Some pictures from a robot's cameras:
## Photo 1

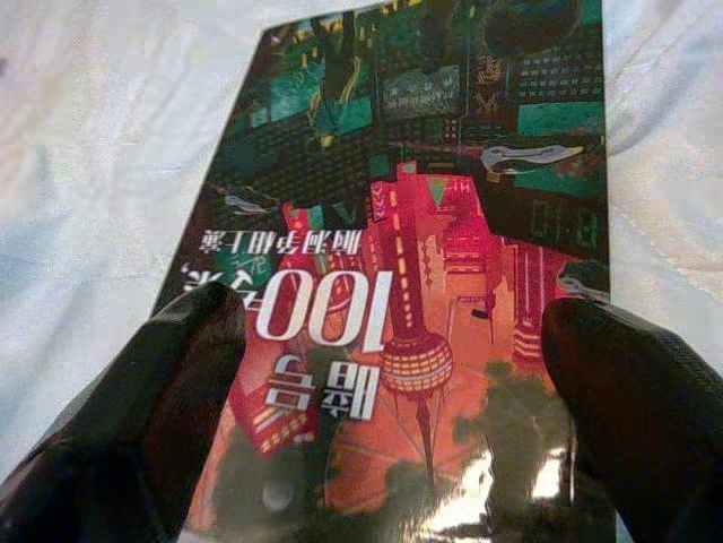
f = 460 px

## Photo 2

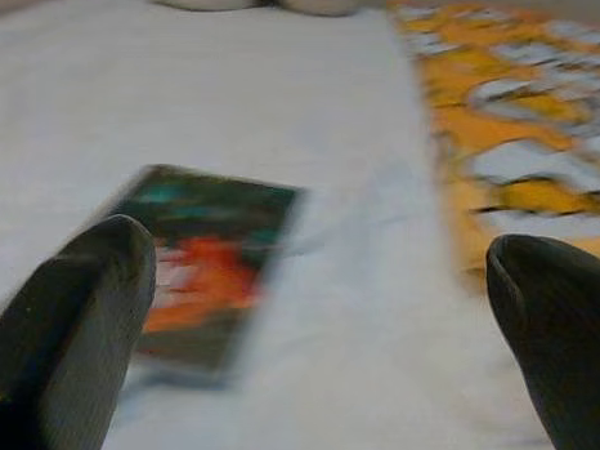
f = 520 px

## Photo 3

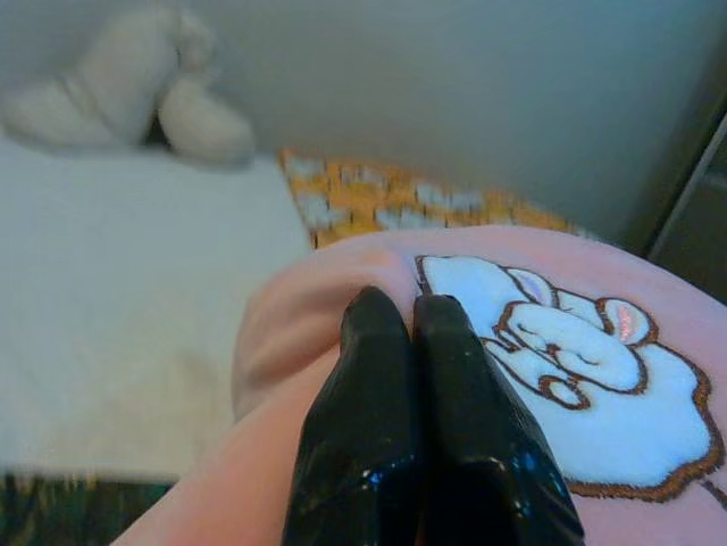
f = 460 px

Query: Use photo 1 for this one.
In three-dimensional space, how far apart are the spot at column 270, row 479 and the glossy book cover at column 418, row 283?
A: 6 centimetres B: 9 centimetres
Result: A
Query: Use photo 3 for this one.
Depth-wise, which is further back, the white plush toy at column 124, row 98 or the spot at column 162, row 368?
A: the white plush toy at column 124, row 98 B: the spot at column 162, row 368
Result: A
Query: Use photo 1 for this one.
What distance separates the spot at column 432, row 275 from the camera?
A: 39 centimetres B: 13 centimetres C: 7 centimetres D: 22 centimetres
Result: B
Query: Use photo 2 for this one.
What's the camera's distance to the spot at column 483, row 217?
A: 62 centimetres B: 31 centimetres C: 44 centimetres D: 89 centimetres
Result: C
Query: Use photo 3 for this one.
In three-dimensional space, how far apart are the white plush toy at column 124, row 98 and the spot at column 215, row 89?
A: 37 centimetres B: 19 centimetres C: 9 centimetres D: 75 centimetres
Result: B
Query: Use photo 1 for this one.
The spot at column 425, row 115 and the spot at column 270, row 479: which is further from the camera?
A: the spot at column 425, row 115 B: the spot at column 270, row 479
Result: A
